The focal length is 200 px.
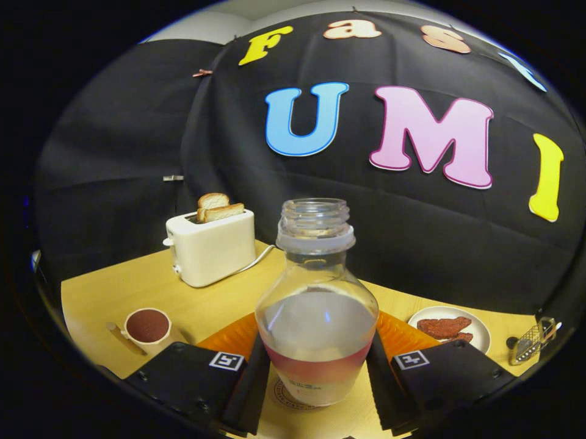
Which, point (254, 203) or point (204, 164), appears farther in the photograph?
point (204, 164)

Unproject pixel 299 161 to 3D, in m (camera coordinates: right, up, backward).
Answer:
(0.016, 0.213, -0.615)

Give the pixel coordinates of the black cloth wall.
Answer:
[127, 153]

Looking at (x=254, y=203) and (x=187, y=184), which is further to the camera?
(x=187, y=184)

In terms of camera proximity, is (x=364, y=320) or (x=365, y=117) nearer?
(x=364, y=320)

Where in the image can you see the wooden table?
(108, 292)

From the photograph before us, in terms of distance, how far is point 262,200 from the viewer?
729mm

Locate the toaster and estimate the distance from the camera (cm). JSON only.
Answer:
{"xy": [212, 247], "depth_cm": 41.8}

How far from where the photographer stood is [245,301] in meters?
0.38

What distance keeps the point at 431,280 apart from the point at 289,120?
0.74 metres

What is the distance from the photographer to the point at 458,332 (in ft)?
0.69

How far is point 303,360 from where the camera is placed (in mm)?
72

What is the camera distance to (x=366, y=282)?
47.0 cm

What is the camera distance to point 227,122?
763mm

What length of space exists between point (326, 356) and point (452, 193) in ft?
1.70

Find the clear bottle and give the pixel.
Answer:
(316,305)

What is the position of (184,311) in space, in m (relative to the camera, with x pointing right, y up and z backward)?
(-0.231, -0.209, -0.324)

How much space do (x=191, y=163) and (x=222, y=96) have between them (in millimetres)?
428

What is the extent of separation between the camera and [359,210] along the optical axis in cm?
53.8

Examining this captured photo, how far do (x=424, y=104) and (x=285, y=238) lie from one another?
0.58 metres

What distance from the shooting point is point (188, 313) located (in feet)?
1.05
